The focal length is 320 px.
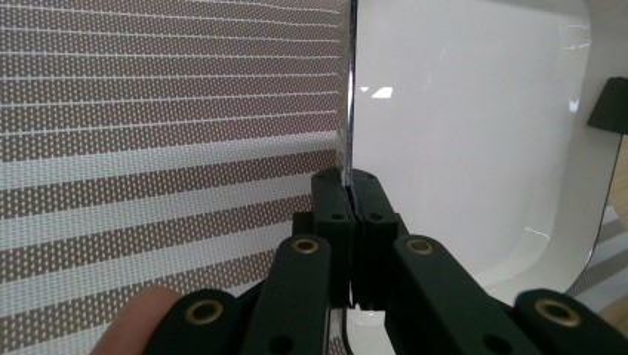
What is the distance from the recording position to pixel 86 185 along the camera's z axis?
13.0 centimetres

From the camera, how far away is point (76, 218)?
0.125m

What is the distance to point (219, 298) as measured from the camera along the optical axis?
0.199ft

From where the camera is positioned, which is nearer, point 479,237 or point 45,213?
point 45,213

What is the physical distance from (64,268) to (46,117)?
0.064 m

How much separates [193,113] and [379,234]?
0.398 ft

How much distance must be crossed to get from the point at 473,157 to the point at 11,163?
0.189 meters

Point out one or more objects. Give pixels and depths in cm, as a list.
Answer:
- tray [458, 111]: 13.9 cm

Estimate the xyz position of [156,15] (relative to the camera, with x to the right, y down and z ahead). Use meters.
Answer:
(-0.084, -0.086, 0.169)

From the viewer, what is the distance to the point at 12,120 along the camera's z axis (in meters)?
0.129

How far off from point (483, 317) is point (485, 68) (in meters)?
0.128

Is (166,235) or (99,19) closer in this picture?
(166,235)

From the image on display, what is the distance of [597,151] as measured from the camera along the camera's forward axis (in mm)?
150

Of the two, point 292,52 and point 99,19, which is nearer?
point 99,19

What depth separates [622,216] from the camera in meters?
0.266

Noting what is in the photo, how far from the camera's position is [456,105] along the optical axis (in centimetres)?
13.8

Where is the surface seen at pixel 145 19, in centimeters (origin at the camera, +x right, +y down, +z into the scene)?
(-8.8, -8.2, 16.6)

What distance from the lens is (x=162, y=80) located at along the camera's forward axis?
0.518 feet
